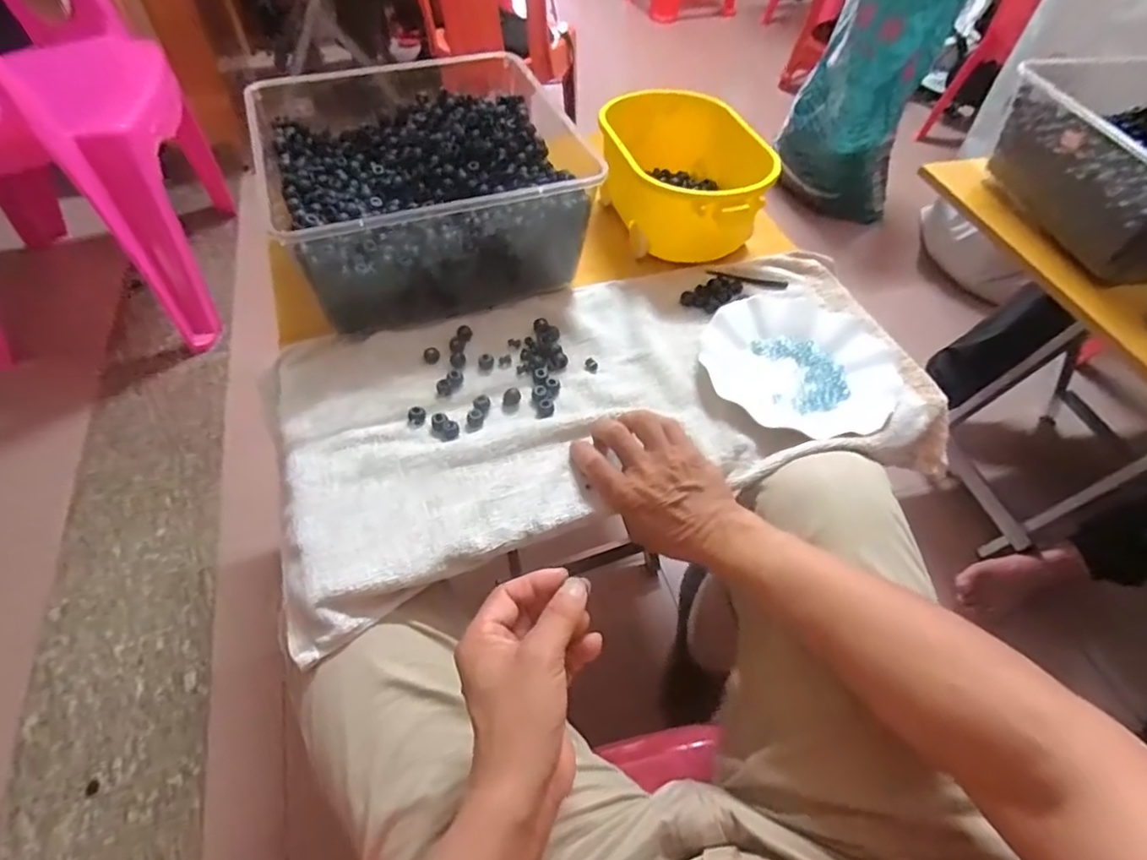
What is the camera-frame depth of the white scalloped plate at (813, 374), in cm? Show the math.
Edges: (704, 328), (895, 406)
Actual size across the line of sight ≈ 20.1 cm
Size in the image = √((895 − 704)² + (406 − 328)²) = 206 px
Focal length ≈ 610 px
Depth = focal length × actual size / size in the image = 610 × 20.1 / 206 = 59.5 cm
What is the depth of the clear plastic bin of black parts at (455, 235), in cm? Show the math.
Edges: (269, 219), (605, 168)
Actual size across the line of sight ≈ 36.5 cm
Size in the image = √((605 − 269)² + (219 − 168)²) = 340 px
Depth = focal length × actual size / size in the image = 610 × 36.5 / 340 = 65.5 cm
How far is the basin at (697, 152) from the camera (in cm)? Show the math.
Edges: (607, 175), (780, 175)
Actual size across the line of sight ≈ 20.1 cm
Size in the image = 780 − 607 = 173 px
Depth = focal length × actual size / size in the image = 610 × 20.1 / 173 = 70.9 cm
